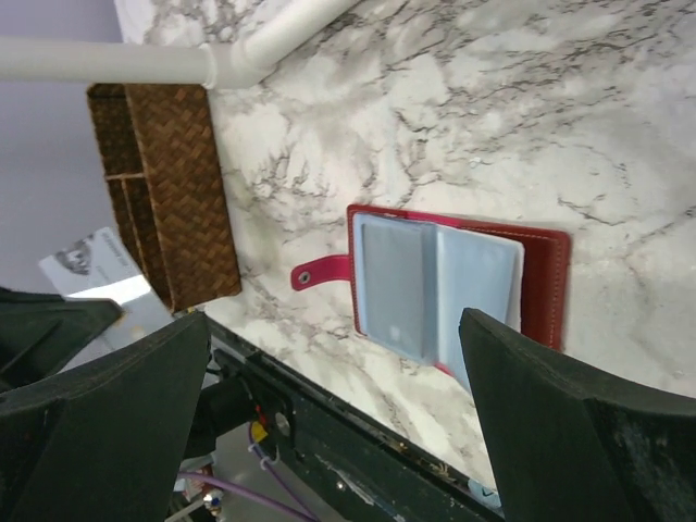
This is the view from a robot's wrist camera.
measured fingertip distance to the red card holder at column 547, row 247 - 12.2 centimeters
